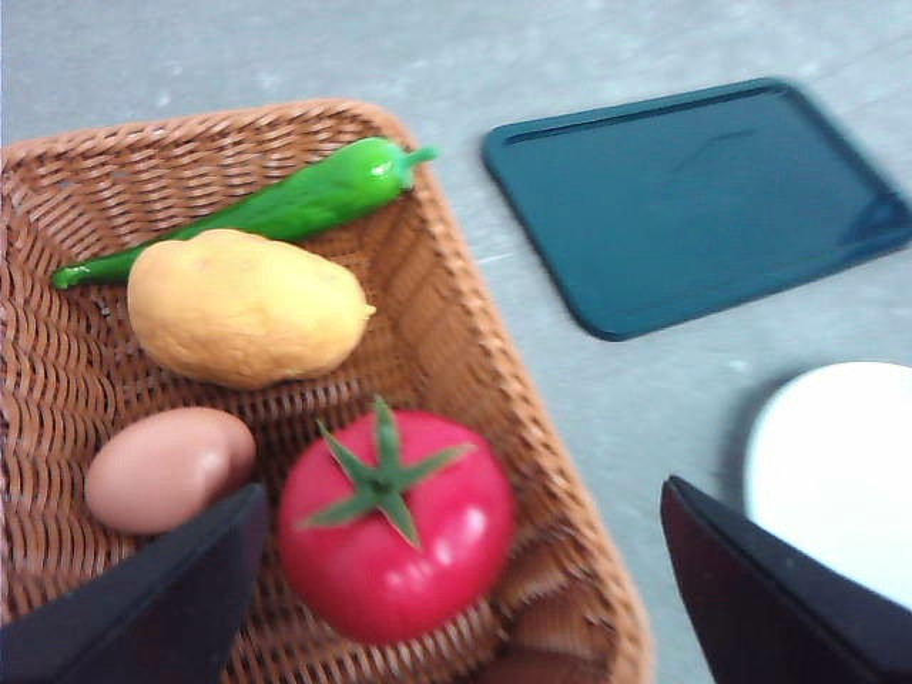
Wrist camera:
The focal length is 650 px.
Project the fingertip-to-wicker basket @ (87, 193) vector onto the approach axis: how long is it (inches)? 7.9in.
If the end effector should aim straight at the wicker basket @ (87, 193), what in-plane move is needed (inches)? Left 6.9in and up 1.2in.
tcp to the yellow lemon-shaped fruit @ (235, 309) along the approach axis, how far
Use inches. 5.2in.
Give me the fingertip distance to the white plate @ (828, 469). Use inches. 10.7in.
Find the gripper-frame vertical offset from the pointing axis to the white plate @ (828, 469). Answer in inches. Down 4.0in.
